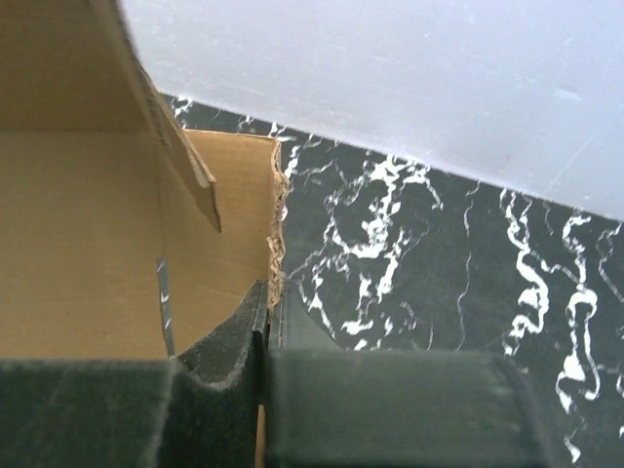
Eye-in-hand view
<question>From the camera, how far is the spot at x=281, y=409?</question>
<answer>3.1 cm.</answer>
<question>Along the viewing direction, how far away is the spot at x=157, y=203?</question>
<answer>18.5 cm.</answer>
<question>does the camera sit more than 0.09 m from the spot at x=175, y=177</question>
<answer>Yes.</answer>
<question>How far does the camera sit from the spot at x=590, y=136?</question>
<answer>39.6 cm.</answer>
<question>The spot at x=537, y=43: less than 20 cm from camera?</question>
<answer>No.</answer>
